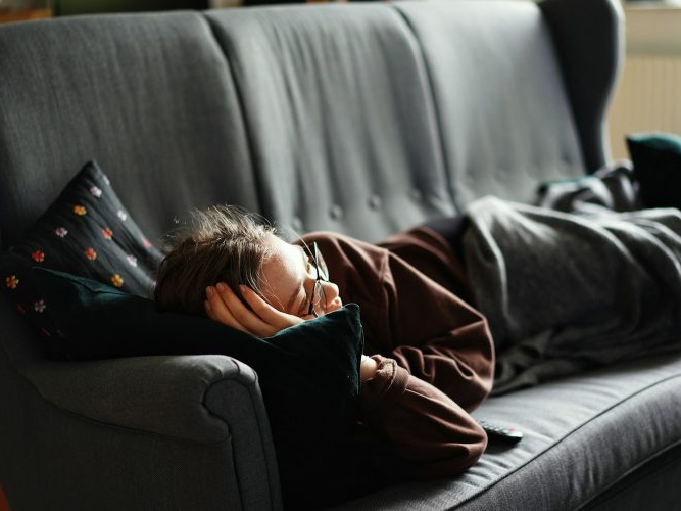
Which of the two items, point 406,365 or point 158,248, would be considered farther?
point 158,248

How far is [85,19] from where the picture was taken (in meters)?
1.77

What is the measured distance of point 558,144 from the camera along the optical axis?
269cm

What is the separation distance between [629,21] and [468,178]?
4.93 ft

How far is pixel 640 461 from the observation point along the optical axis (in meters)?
1.54

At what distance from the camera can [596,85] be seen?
2699 millimetres

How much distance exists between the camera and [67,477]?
4.52ft

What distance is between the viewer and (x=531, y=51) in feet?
8.70

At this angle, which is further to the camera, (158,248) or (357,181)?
(357,181)

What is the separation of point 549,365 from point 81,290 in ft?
2.96

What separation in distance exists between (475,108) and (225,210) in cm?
91

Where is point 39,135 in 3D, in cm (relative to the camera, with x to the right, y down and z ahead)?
(-51, -20, 161)

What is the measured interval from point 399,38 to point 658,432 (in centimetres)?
118

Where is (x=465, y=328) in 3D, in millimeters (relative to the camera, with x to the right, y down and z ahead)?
(207, 121, 1577)

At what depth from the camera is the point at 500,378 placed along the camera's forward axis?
1.73 metres

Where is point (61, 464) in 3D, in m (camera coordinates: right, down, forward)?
(-0.41, 0.30, 1.39)

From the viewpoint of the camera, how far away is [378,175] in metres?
2.22

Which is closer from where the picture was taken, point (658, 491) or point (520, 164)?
point (658, 491)

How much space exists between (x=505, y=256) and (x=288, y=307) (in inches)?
26.0

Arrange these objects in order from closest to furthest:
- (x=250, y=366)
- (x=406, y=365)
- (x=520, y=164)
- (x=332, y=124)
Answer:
(x=250, y=366), (x=406, y=365), (x=332, y=124), (x=520, y=164)

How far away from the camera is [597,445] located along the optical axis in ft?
4.84

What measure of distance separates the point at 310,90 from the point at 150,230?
55 cm

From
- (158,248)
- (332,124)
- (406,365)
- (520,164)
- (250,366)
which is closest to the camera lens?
(250,366)
